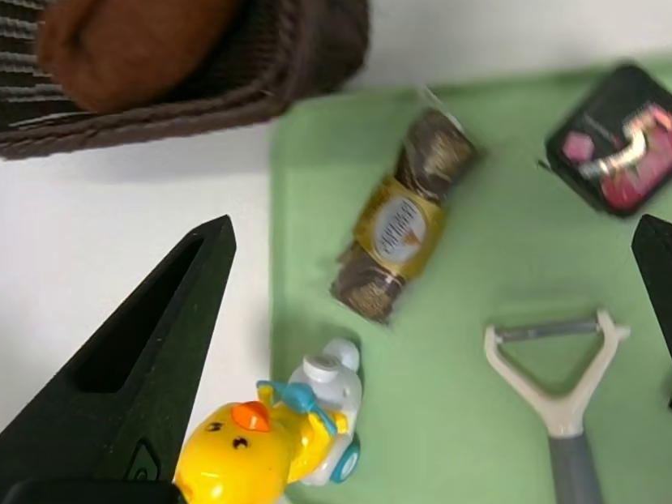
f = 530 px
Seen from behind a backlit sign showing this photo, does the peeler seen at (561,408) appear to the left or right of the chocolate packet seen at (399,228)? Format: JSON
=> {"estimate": "left"}
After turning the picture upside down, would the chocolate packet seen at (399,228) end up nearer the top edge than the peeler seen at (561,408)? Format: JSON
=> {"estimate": "no"}
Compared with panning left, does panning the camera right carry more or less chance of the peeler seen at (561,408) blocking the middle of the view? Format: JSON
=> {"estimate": "more"}
